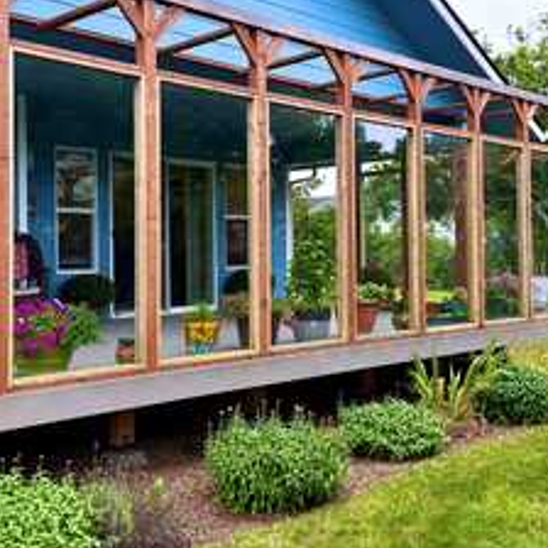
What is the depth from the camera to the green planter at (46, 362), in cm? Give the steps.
Edge pixels: (14, 365), (71, 360)
Real size across the view ≈ 35.5 cm
Size in the image = √((71 − 14)² + (365 − 360)²) = 57 px
Focal length ≈ 850 px
Distance from the camera = focal length × real size ÷ size in the image = 850 × 35.5 ÷ 57 = 529.4 cm
